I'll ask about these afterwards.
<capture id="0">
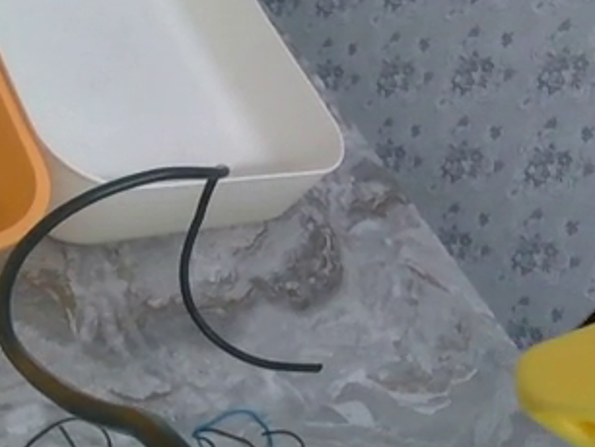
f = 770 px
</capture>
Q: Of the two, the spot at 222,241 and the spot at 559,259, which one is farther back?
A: The spot at 559,259
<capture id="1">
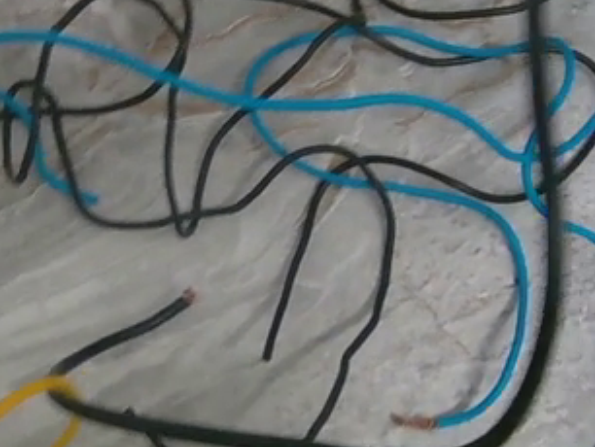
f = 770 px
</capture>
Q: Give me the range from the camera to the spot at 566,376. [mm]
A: ~168 mm
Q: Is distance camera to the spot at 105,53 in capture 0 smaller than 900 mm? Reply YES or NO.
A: YES
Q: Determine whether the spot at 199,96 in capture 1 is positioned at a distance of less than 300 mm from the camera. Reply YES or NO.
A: YES
